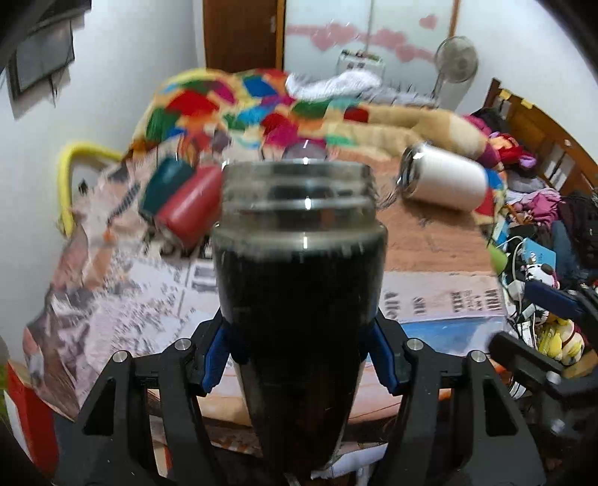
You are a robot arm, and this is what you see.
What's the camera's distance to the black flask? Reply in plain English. Seen from the camera, the black flask lies at a depth of 6.4 cm.
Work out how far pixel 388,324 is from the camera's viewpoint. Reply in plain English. The distance between the lens and pixel 388,324 is 8.9 cm.
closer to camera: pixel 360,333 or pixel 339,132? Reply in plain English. Of pixel 360,333 and pixel 339,132, nearest the camera position is pixel 360,333.
